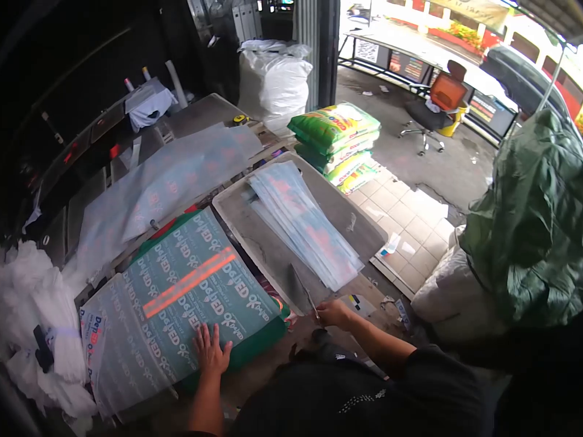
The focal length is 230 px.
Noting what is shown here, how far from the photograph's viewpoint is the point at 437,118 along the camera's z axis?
6.399 feet

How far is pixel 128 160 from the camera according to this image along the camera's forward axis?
109.6 cm

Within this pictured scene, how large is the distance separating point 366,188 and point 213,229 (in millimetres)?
1527

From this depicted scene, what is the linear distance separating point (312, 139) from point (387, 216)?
93.6 cm

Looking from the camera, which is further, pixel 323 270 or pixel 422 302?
pixel 422 302

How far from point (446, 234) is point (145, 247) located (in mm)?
2117

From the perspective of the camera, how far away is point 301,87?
1.671 metres

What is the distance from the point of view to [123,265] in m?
0.738

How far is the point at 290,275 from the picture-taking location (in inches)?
26.73

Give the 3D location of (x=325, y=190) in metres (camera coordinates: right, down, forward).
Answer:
(0.126, -0.105, 0.828)

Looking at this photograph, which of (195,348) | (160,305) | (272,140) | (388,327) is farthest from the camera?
(388,327)

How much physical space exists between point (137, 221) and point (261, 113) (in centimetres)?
138.2

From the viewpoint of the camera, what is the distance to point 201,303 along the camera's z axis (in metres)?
0.644

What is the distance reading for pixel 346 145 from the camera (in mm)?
1471

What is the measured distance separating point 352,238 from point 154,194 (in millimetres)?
847

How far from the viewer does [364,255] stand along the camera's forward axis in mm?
692

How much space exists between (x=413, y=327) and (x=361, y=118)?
5.039 feet

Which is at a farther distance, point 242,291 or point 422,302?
point 422,302

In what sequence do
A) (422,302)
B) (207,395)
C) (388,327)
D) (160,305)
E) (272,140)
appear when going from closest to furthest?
(207,395)
(160,305)
(272,140)
(422,302)
(388,327)

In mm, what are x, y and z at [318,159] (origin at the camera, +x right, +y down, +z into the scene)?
(185, -407, 1513)

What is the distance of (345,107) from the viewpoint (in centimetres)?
159.9

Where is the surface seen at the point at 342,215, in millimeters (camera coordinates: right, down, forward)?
(178, -11, 774)

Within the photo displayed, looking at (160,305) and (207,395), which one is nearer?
(207,395)
